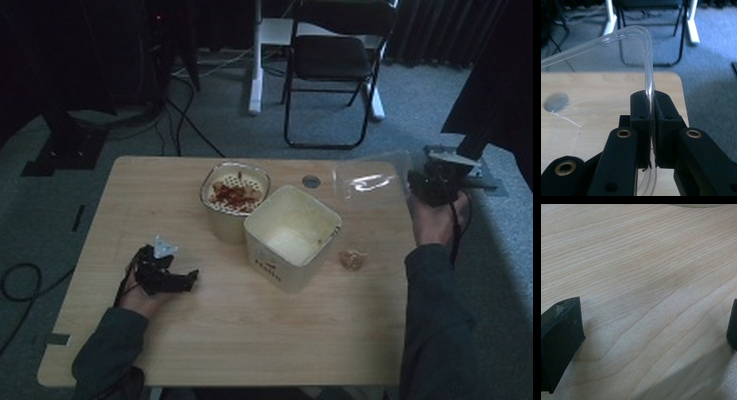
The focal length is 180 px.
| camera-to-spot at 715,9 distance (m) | 1.86 |
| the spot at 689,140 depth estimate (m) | 0.07 |
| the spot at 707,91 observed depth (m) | 1.14 |
